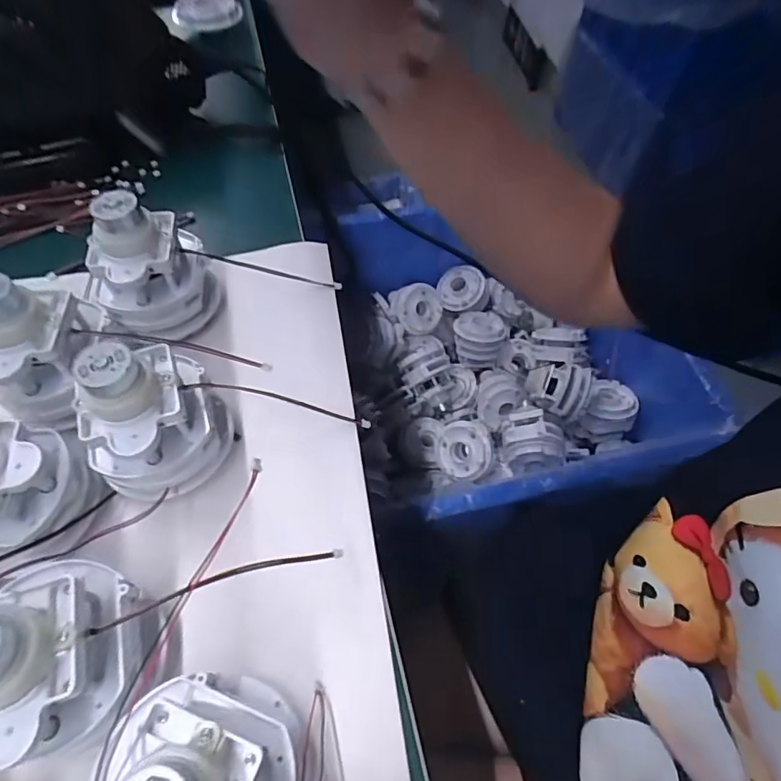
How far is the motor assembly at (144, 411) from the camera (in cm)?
25.0
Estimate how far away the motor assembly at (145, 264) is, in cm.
29.6
